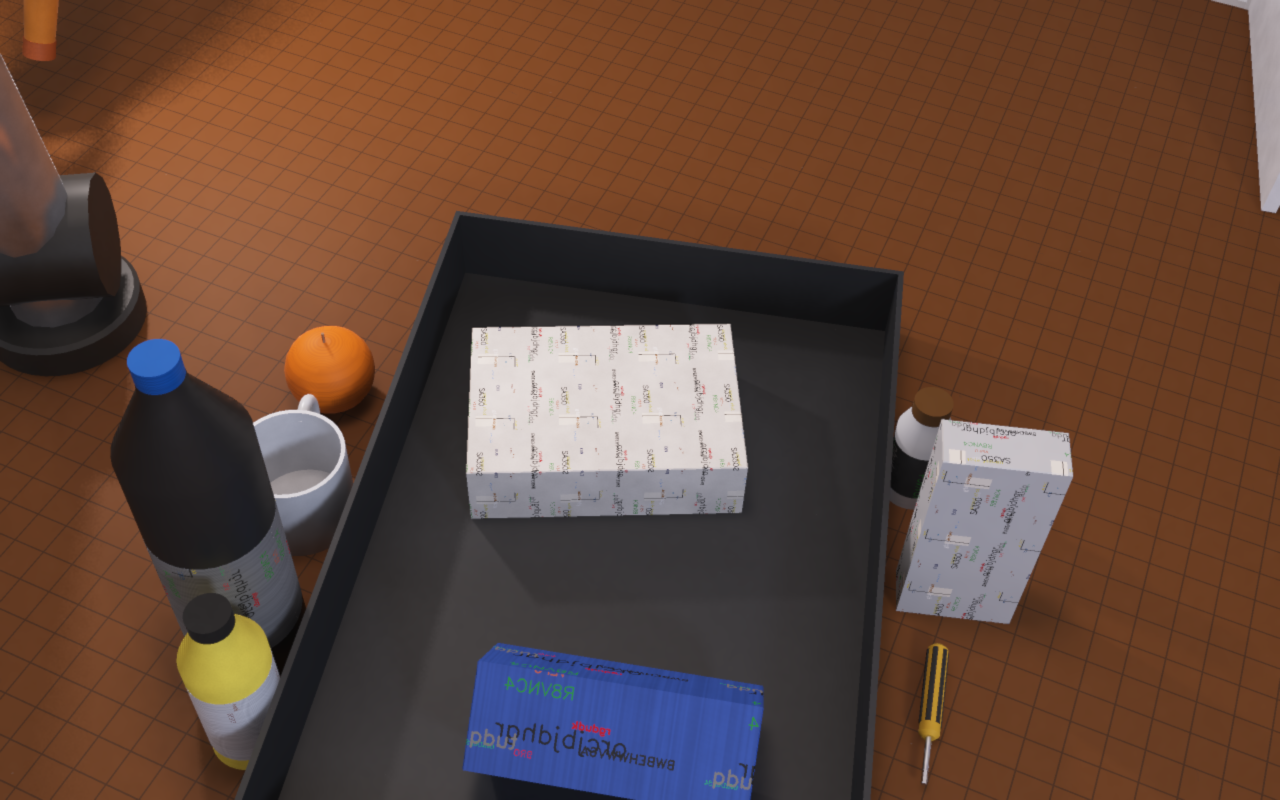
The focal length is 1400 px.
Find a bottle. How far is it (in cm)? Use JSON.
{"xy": [916, 443], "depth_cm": 108.9}
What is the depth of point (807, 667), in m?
1.046
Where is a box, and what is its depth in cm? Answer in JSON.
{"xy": [612, 727], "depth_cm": 92.2}
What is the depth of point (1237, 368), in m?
1.260
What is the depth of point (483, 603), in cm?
107.4
